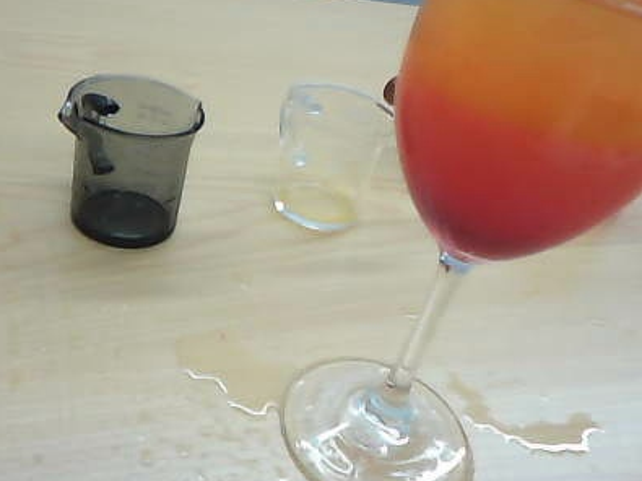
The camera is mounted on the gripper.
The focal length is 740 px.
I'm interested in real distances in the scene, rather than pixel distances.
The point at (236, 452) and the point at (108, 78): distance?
~0.184 m

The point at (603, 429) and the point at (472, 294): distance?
~0.091 m

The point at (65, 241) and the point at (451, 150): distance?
~0.206 m

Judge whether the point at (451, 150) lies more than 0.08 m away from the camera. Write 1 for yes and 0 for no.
1

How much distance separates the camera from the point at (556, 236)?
~0.200 m

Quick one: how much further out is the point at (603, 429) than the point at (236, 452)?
~0.063 m

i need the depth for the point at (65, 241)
~0.331 m

